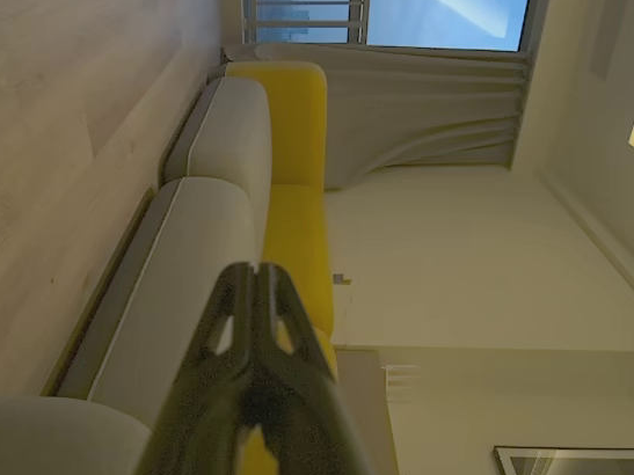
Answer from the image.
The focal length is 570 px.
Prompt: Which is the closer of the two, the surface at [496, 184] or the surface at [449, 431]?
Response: The surface at [449, 431].

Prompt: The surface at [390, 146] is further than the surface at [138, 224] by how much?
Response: 7.4 feet.

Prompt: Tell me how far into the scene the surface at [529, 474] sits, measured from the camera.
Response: 8.0 feet.

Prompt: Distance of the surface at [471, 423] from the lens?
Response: 8.7 feet.

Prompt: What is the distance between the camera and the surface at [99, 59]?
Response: 4.6 feet.

